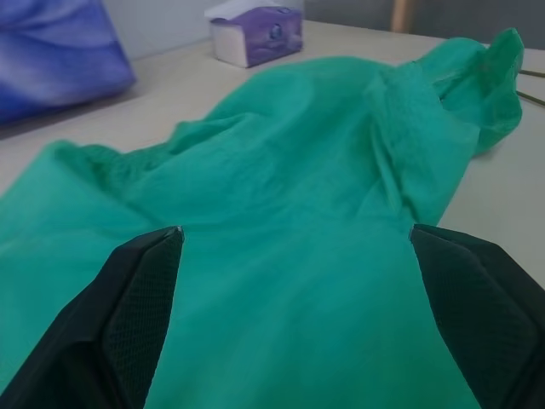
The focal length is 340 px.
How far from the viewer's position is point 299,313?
14.2 cm

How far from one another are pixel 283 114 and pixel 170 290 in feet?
0.62

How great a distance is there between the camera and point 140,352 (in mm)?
70

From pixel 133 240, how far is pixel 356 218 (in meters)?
0.15

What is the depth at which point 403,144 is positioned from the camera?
22.1 cm

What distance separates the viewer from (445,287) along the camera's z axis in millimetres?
85

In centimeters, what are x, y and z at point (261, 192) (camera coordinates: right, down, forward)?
(-0.7, -0.9, 22.7)

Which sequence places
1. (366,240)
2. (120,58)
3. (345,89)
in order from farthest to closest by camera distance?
(120,58) > (345,89) > (366,240)

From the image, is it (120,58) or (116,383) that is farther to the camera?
(120,58)

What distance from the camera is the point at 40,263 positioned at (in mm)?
182

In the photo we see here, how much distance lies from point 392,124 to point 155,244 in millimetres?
196

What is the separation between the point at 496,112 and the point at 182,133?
25.7cm

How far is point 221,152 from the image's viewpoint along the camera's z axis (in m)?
0.24

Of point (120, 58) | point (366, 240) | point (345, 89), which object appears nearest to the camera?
point (366, 240)

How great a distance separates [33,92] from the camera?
35.1 cm

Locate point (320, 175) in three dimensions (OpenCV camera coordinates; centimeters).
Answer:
(3.4, -2.1, 23.3)

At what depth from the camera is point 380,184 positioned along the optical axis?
0.724 ft

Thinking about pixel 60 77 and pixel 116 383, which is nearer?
pixel 116 383

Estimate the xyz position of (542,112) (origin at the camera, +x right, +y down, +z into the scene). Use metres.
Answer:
(0.263, -0.092, 0.321)

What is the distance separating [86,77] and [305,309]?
0.38 meters

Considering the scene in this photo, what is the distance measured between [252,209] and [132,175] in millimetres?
106

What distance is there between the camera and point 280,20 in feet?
1.60

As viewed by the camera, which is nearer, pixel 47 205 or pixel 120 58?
pixel 47 205
